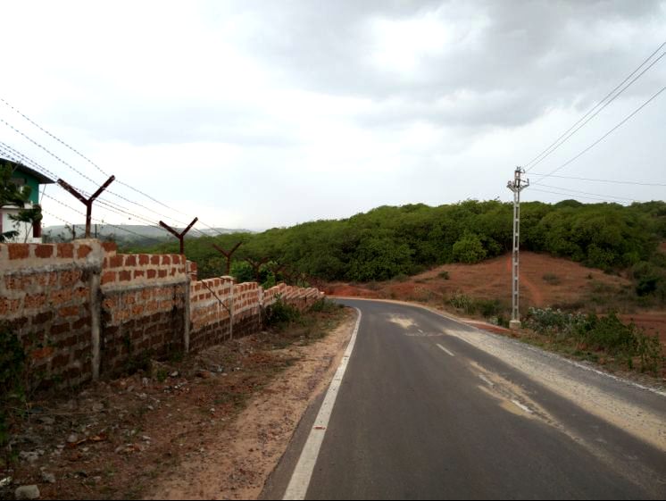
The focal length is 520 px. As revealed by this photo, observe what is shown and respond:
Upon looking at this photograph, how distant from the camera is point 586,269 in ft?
197

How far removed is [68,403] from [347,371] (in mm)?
5532

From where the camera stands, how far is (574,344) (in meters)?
16.5

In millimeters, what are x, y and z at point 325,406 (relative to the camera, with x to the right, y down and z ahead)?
(-109, 2249, 7531)

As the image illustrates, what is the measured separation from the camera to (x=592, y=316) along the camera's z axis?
1962 cm

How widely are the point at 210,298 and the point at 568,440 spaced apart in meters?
8.03

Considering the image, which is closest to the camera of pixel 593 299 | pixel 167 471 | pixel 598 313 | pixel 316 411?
pixel 167 471

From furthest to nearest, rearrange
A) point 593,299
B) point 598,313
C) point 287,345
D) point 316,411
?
point 593,299, point 598,313, point 287,345, point 316,411

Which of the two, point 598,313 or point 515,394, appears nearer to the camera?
point 515,394

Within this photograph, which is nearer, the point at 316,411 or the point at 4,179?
the point at 4,179

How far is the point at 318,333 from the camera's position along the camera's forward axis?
60.3 ft

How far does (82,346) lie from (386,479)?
444 cm

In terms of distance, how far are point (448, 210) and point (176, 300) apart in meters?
71.1

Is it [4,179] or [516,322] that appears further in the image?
[516,322]

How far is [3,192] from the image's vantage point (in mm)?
5512

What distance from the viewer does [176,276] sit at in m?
10.0

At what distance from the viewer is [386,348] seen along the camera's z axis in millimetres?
14672

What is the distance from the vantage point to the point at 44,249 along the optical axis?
6379 mm

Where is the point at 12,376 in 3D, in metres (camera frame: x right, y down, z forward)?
(-3.30, 1.29, 5.37)

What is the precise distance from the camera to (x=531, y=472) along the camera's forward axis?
16.1 feet

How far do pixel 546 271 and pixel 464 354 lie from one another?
5028 centimetres

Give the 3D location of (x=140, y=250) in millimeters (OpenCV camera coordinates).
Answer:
(-5037, 0, 13695)

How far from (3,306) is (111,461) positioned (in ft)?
6.65
